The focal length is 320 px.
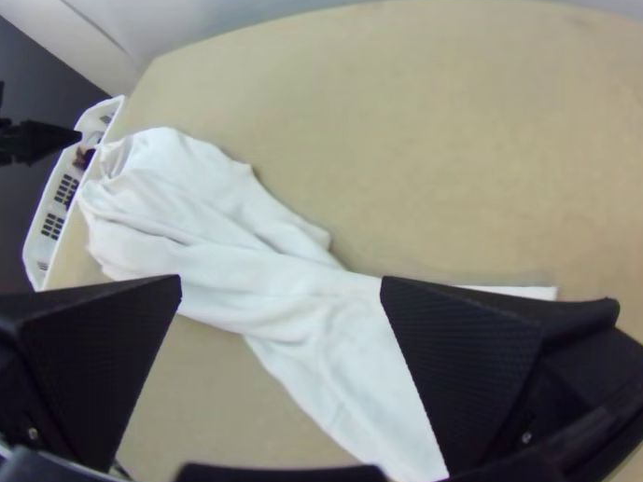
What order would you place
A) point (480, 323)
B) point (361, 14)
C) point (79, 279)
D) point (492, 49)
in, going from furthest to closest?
1. point (79, 279)
2. point (361, 14)
3. point (492, 49)
4. point (480, 323)

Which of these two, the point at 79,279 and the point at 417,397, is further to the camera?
the point at 79,279

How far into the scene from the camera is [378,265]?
0.271m

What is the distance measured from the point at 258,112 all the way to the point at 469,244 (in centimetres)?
30.5

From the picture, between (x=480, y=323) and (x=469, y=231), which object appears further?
(x=469, y=231)

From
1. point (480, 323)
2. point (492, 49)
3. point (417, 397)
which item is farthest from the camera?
point (492, 49)

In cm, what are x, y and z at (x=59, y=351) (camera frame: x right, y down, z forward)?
(-4.9, 2.4, 4.3)

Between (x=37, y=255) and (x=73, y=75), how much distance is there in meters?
0.982

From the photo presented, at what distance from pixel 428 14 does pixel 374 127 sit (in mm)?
193

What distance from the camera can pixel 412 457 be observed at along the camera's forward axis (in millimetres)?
206

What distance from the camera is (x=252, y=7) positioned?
0.557 meters

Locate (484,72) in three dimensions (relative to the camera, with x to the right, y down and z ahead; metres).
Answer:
(0.179, -0.169, 0.272)

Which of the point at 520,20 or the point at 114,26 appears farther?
the point at 114,26

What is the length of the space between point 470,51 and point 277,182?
0.268 meters

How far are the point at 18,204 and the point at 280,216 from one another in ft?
4.633

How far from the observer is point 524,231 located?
0.738ft

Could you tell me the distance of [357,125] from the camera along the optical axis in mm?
320

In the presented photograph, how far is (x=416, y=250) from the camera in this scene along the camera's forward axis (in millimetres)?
261

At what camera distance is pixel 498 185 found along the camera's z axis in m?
0.243

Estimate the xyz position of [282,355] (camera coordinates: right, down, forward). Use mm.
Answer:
(-34, 106, 281)

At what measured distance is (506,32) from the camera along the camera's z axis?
0.269 m

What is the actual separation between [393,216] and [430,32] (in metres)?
0.242

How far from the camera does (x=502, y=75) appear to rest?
26.2 centimetres
